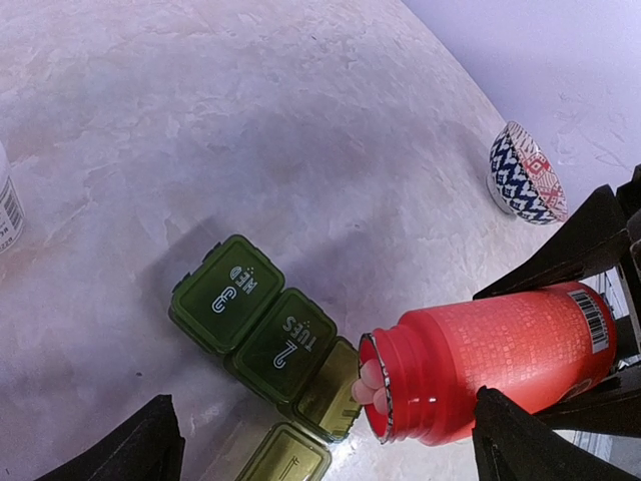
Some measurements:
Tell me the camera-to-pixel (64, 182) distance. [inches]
5.0
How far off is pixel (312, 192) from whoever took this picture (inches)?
8.0
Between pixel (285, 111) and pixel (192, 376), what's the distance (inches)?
6.6
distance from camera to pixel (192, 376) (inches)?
5.0
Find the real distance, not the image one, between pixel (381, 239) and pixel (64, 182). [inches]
6.9
